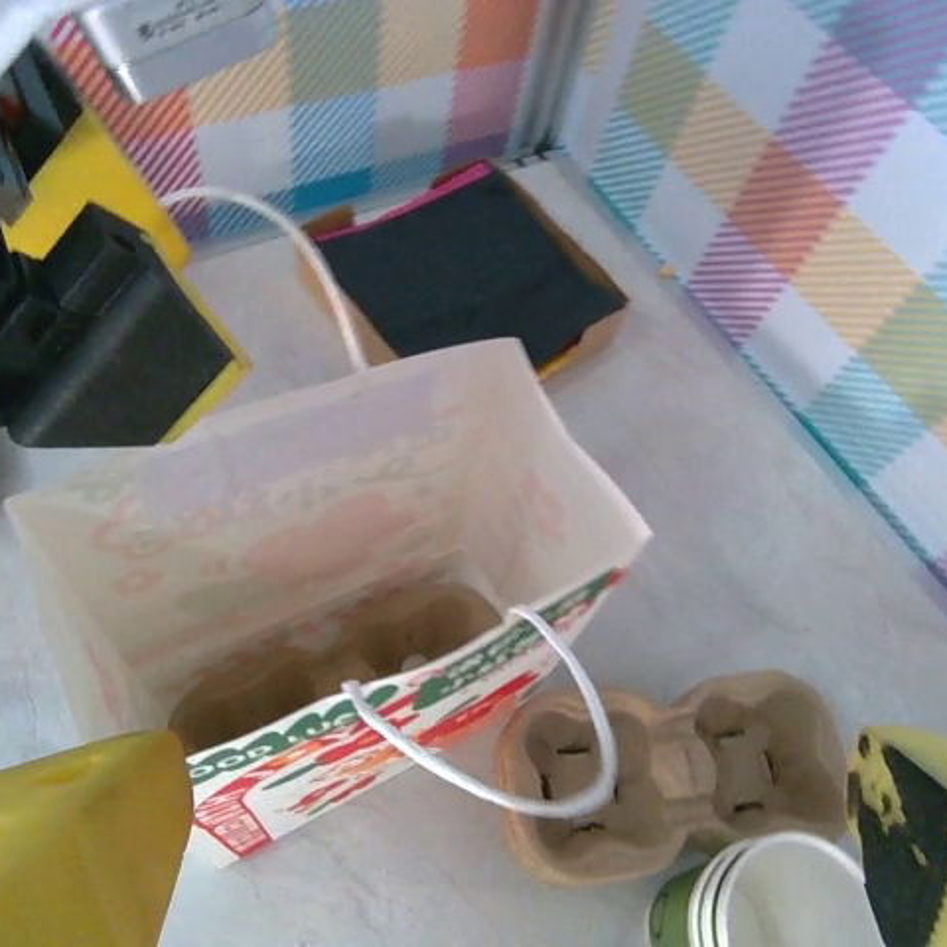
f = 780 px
the bag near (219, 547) lateral displacement from the fingertips: 14cm left.
the brown pulp cup carrier near (411, 626) lateral displacement from the fingertips: 7cm left.
forward gripper travel left to the bag: 25cm.
the brown pulp cup carrier near (411, 626) forward offset from the gripper tips along the tool axis: 35cm.
